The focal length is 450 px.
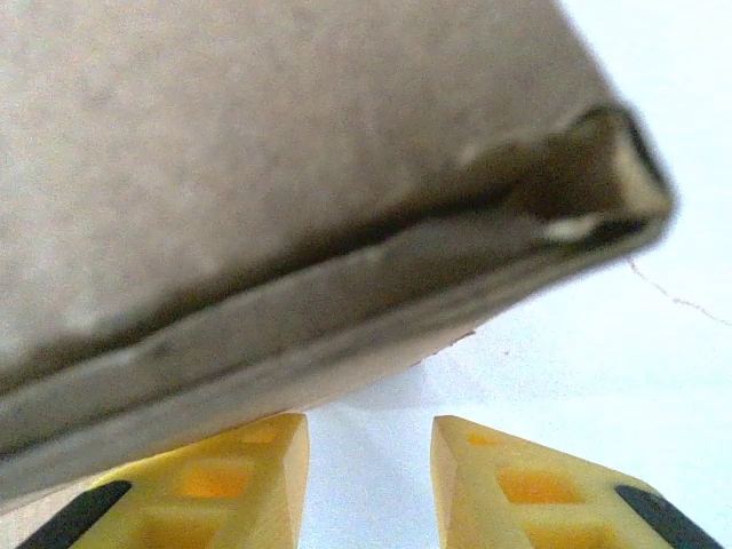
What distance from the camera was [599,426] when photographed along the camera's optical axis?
16.7 centimetres

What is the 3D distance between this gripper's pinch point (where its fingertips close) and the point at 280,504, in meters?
0.028

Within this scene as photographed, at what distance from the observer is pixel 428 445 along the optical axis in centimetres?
16.8

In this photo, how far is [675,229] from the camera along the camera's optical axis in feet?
0.597

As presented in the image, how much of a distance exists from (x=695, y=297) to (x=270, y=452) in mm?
180

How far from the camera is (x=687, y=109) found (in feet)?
0.632

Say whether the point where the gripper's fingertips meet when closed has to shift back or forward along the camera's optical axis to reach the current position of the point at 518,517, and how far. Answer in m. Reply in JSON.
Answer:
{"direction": "back", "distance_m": 0.037}

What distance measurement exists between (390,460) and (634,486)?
115 mm

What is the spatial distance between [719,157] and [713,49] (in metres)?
0.052

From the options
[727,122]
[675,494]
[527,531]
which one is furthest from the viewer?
[727,122]

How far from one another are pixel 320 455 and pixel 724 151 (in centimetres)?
20.8

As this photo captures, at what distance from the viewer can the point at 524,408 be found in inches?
6.68

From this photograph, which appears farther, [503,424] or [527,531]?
[503,424]

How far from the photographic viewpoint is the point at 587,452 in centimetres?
16.5

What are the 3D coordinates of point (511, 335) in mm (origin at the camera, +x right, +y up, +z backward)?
(58, -24, -176)

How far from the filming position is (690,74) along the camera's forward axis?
196 millimetres

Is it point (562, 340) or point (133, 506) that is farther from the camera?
point (562, 340)

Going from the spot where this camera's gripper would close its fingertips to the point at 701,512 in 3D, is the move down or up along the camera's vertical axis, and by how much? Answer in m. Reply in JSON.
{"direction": "down", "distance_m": 0.052}

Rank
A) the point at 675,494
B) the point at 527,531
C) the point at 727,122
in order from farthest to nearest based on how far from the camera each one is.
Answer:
the point at 727,122, the point at 675,494, the point at 527,531

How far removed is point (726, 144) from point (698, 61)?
0.041 meters

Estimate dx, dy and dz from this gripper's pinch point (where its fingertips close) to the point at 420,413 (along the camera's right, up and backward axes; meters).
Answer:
(0.020, -0.019, -0.077)

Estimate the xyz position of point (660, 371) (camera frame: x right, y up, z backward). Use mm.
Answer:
(114, -37, -170)

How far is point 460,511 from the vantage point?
6.9 centimetres

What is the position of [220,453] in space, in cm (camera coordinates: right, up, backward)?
(-2.3, -2.9, -7.3)

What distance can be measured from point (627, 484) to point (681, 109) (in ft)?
0.630

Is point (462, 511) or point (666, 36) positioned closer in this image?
point (462, 511)

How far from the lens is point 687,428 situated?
0.166m
